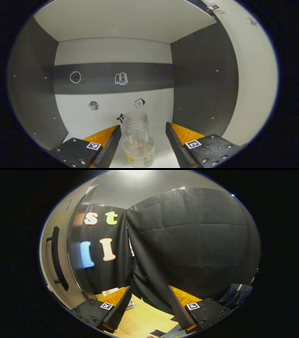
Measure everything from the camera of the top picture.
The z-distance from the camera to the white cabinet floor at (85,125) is 24 centimeters.
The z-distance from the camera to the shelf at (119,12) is 15 centimeters.
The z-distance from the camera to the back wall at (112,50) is 29 centimeters.
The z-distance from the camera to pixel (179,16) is 18 centimeters.
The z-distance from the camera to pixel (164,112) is 38 centimeters.
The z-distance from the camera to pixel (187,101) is 34 centimeters.
